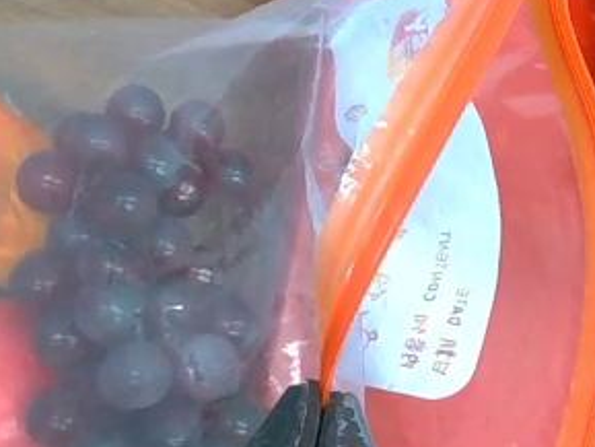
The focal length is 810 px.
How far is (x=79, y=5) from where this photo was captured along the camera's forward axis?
361 mm

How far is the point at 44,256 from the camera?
293 mm

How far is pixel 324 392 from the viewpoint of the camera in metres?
0.137

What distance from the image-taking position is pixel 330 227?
0.433ft

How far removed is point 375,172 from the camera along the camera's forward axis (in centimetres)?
13.3

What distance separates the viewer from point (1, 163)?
1.001 feet

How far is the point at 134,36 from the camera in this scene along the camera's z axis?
354 millimetres

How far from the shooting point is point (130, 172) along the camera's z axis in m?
0.298

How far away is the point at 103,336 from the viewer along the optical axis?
284 millimetres

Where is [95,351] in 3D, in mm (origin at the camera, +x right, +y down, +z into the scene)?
(-70, 45, 283)
